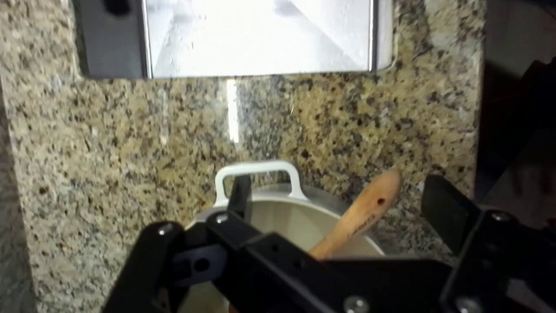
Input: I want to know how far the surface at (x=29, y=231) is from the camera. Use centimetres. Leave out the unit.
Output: 47.5
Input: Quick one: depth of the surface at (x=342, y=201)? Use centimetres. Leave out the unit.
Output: 37.4
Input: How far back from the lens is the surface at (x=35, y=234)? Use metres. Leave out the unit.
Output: 0.475
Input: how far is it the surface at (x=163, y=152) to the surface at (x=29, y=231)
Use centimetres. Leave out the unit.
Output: 25.8
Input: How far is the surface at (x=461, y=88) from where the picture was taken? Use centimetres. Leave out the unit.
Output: 34.0
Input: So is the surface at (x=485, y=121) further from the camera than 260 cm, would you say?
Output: No.
